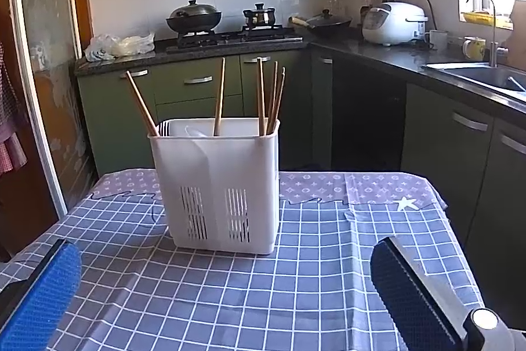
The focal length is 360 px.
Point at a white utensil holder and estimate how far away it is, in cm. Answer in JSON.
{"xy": [219, 185], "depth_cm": 39.8}
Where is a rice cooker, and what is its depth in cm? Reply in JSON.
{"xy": [390, 24], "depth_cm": 147.0}
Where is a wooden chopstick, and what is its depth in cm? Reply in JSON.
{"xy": [145, 112], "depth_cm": 38.8}
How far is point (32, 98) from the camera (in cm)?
122.0
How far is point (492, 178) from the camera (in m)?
0.701
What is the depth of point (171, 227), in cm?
44.5
